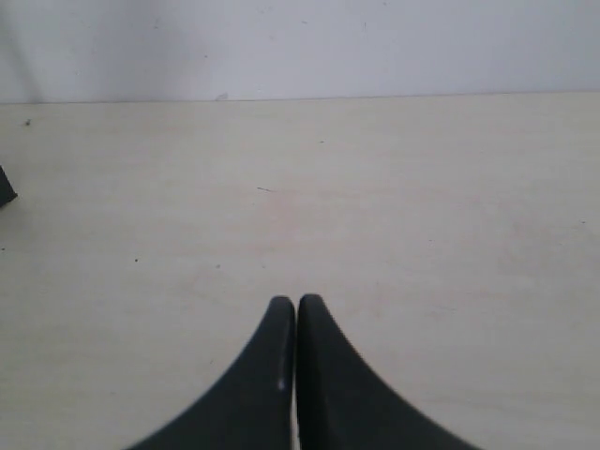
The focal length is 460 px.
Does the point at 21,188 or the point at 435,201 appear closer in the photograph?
the point at 435,201

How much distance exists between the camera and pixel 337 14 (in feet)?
2.028

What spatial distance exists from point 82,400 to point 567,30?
671 millimetres

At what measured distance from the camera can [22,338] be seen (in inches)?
13.64

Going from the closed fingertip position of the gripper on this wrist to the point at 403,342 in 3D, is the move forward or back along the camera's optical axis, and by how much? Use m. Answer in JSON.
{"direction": "forward", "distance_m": 0.199}

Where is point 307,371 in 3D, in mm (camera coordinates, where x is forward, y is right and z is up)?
(87, 2, -31)

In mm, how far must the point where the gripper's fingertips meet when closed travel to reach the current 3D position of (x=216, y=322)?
239

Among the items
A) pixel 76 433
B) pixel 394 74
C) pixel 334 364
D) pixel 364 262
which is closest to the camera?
pixel 334 364

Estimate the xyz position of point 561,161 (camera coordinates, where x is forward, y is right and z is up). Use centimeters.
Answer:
(49.5, 27.8, 4.6)

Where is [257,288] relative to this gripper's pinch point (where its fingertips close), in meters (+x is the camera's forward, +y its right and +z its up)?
(0.251, -0.033, -0.035)

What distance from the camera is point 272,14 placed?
62.6 cm

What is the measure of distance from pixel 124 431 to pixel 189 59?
528 millimetres

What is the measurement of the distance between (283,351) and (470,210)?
38.6 cm

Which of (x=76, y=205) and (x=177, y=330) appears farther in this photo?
(x=76, y=205)

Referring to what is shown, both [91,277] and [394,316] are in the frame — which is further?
[91,277]

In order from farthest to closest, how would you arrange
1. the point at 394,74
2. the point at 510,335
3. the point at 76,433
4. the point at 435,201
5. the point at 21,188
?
the point at 394,74 → the point at 21,188 → the point at 435,201 → the point at 510,335 → the point at 76,433

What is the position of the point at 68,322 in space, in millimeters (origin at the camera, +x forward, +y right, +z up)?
(356, -175, -90)

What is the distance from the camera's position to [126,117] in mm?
674

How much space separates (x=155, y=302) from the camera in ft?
1.204

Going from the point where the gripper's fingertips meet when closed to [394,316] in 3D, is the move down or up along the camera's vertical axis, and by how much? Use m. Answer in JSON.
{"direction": "down", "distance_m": 0.049}

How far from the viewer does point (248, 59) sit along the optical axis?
2.183ft

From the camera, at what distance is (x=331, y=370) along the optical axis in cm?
8.1

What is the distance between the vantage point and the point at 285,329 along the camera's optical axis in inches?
3.76

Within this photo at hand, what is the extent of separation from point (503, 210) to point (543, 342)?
15.1 cm

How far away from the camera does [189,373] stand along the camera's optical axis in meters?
0.311

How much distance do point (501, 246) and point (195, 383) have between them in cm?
26.8

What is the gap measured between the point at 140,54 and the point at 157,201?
11.81 inches
